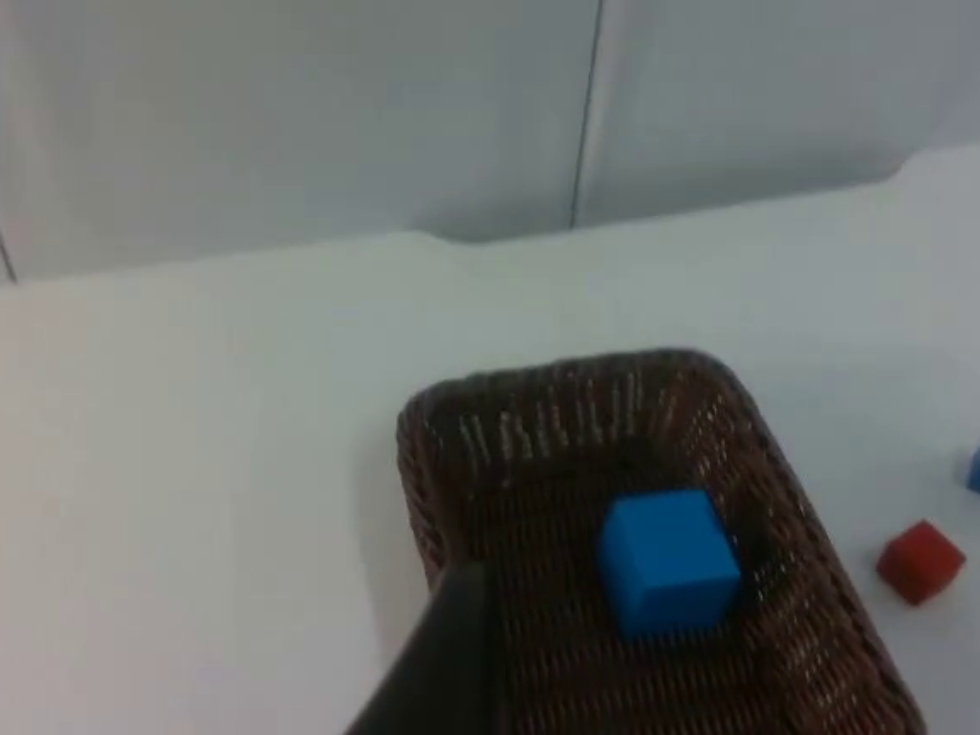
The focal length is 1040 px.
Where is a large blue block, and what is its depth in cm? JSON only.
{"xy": [667, 558], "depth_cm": 49.9}
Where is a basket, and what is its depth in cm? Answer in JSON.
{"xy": [434, 463], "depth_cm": 55.5}
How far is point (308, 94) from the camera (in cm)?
66.5
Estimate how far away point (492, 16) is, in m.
0.659
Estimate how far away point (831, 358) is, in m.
0.690
